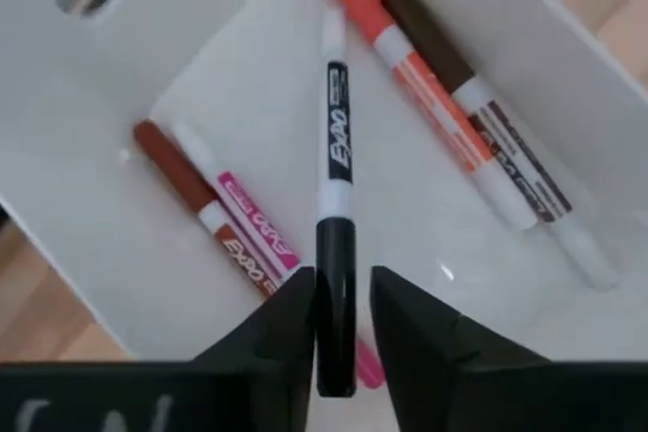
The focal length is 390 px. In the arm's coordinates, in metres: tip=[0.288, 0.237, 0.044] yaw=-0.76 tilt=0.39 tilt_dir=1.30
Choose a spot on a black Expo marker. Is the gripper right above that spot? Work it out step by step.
Black Expo marker: at (336, 228)
Where the gripper would land: (346, 287)
Gap right in the picture ≈ 0.000 m
Gap up in the picture ≈ 0.016 m
Picture right, in the arm's axes = (cos(yaw), sin(yaw)) = (cos(-0.76), sin(-0.76)) = (0.725, -0.689)
Picture up, in the arm's axes = (-sin(yaw), cos(yaw)) = (0.689, 0.725)
Move = gap right × picture right + gap up × picture up = 0.000 × (0.725, -0.689) + 0.016 × (0.689, 0.725) = (0.011, 0.012) m
Target = tip + move = (0.288, 0.237) + (0.011, 0.012) = (0.299, 0.249) m
Length of the move = √(0.011² + 0.012²) = 0.016 m
Lined up (within 0.02 m)? 0.016 < 0.02, so yes
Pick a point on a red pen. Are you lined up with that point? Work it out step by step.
Red pen: at (193, 197)
Where the gripper would land: (346, 287)
Gap right in the picture ≈ -0.064 m
Gap up in the picture ≈ 0.027 m
Picture right, in the arm's axes = (cos(yaw), sin(yaw)) = (cos(-0.76), sin(-0.76)) = (0.725, -0.689)
Picture up, in the arm's axes = (-sin(yaw), cos(yaw)) = (0.689, 0.725)
Move = gap right × picture right + gap up × picture up = -0.064 × (0.725, -0.689) + 0.027 × (0.689, 0.725) = (-0.028, 0.064) m
Target = tip + move = (0.288, 0.237) + (-0.028, 0.064) = (0.260, 0.301) m
Length of the move = √((-0.028)² + 0.064²) = 0.070 m
Lined up (within 0.02 m)? 0.070 ≥ 0.02, so no
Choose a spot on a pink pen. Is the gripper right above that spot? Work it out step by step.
Pink pen: at (247, 222)
Where the gripper would land: (346, 287)
Gap right in the picture ≈ -0.043 m
Gap up in the picture ≈ 0.017 m
Picture right, in the arm's axes = (cos(yaw), sin(yaw)) = (cos(-0.76), sin(-0.76)) = (0.725, -0.689)
Picture up, in the arm's axes = (-sin(yaw), cos(yaw)) = (0.689, 0.725)
Move = gap right × picture right + gap up × picture up = -0.043 × (0.725, -0.689) + 0.017 × (0.689, 0.725) = (-0.019, 0.042) m
Target = tip + move = (0.288, 0.237) + (-0.019, 0.042) = (0.269, 0.279) m
Length of the move = √((-0.019)² + 0.042²) = 0.046 m
Lined up (within 0.02 m)? 0.046 ≥ 0.02, so no
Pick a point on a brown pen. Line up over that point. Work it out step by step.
Brown pen: at (499, 120)
Where the gripper would land: (346, 287)
Gap right in the picture ≈ 0.053 m
Gap up in the picture ≈ 0.055 m
Picture right, in the arm's axes = (cos(yaw), sin(yaw)) = (cos(-0.76), sin(-0.76)) = (0.725, -0.689)
Picture up, in the arm's axes = (-sin(yaw), cos(yaw)) = (0.689, 0.725)
Move = gap right × picture right + gap up × picture up = 0.053 × (0.725, -0.689) + 0.055 × (0.689, 0.725) = (0.076, 0.003) m
Target = tip + move = (0.288, 0.237) + (0.076, 0.003) = (0.364, 0.240) m
Length of the move = √(0.076² + 0.003²) = 0.076 m
Lined up to begin with (within 0.02 m)? 0.076 ≥ 0.02, so no
